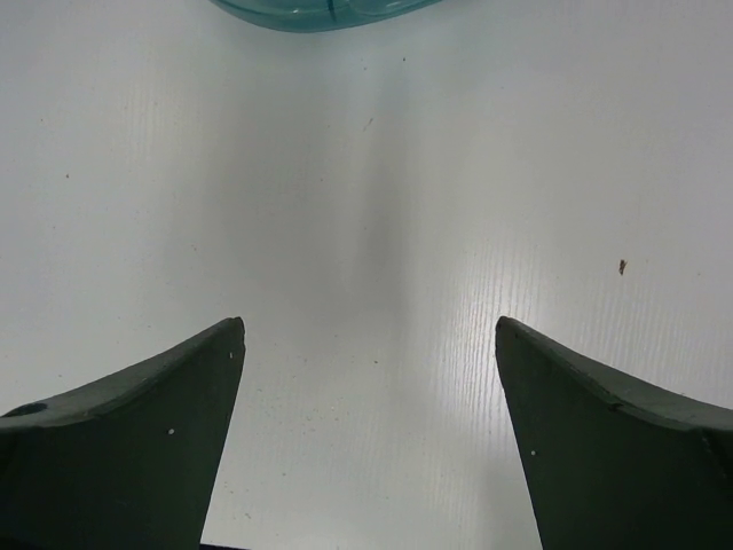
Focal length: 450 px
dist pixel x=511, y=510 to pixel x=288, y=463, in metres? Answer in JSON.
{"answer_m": 0.165}

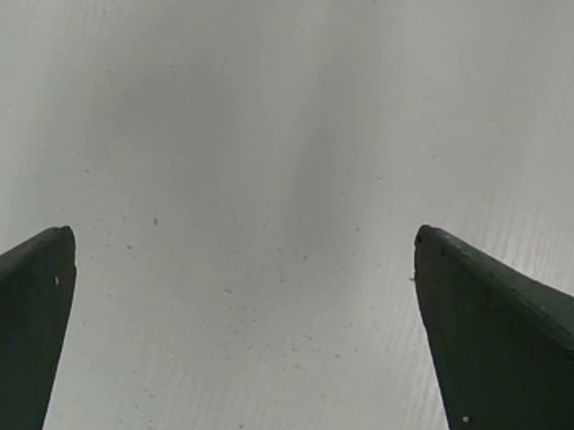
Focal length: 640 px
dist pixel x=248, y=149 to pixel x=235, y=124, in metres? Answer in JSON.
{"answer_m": 0.014}

